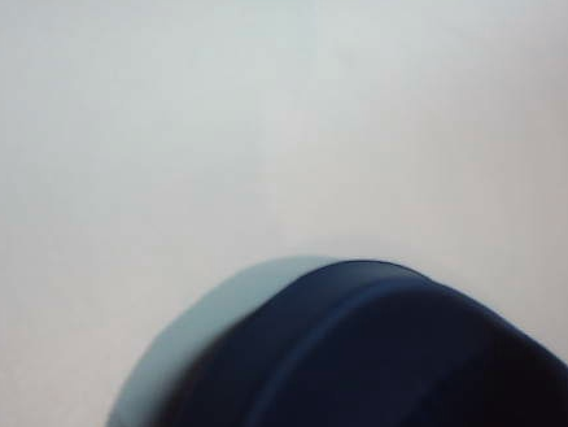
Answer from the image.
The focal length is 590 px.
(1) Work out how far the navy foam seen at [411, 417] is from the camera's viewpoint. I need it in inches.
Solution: 5.2 in
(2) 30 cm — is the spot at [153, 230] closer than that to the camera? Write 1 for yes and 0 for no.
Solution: 1
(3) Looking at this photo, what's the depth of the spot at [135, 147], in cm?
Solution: 11.3 cm
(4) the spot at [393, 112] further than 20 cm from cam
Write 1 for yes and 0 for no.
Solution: 0
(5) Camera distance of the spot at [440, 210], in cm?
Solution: 17.4 cm
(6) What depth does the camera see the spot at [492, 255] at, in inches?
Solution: 7.4 in
